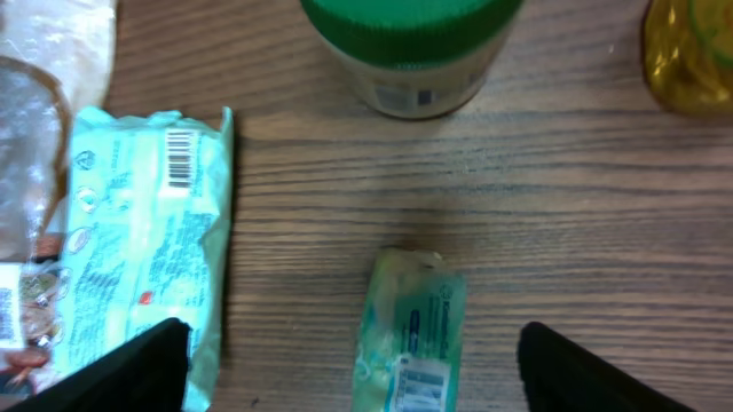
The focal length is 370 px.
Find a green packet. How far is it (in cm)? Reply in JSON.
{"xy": [410, 341], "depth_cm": 11.0}
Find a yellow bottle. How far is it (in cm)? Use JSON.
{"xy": [688, 28], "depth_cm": 12.3}
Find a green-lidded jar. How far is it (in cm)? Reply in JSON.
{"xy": [416, 47], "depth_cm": 8.8}
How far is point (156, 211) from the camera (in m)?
0.158
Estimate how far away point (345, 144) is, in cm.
16.6
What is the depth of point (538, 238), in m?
0.153
